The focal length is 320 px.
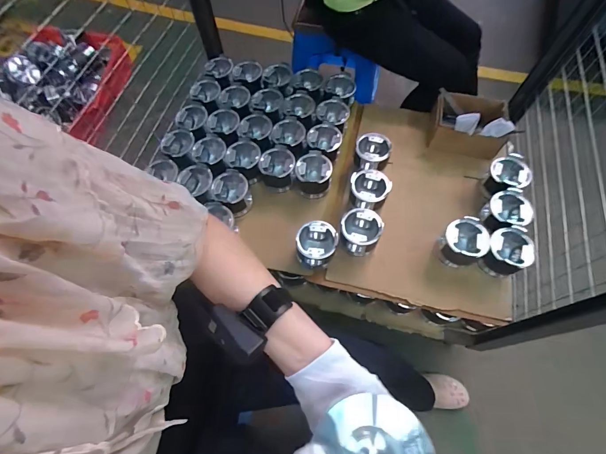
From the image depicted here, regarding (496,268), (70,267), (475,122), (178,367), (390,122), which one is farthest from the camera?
(390,122)

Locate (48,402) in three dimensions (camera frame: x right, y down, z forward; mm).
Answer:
(-150, 104, 190)

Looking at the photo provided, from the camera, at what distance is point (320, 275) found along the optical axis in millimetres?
832

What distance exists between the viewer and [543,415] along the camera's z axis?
885mm

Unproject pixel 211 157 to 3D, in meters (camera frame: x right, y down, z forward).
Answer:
(-0.266, -0.201, 0.931)

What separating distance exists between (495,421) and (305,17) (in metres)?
1.385

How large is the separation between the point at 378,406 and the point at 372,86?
4.678ft

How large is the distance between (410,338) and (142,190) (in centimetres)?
99.7

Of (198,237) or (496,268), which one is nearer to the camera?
(198,237)

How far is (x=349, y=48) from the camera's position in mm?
1025

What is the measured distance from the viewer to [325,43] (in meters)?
1.036

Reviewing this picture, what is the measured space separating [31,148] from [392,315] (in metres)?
0.860

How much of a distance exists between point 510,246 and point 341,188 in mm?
498

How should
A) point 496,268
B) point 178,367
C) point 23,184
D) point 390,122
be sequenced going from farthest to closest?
1. point 390,122
2. point 496,268
3. point 178,367
4. point 23,184

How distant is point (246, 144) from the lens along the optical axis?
0.903 metres

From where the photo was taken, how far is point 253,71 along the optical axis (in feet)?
3.471

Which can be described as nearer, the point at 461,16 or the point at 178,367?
the point at 178,367

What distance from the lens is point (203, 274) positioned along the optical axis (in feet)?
1.246

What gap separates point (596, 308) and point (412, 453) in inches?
17.34

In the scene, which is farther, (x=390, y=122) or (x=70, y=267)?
(x=390, y=122)

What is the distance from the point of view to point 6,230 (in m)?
0.167

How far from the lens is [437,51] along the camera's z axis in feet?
3.094

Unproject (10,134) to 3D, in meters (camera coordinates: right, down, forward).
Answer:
(-0.164, -0.052, 0.180)
